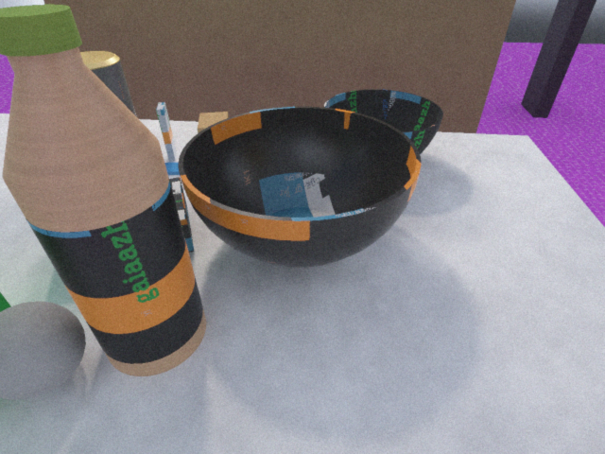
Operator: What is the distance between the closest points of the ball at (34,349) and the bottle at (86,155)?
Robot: around 0.5 centimeters
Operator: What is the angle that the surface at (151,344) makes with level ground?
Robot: around 90 degrees
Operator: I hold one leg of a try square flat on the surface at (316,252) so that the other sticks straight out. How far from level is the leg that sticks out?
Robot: around 19 degrees
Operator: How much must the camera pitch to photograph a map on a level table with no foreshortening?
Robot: around 52 degrees
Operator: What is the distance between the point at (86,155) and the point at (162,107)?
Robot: around 31.1 centimeters
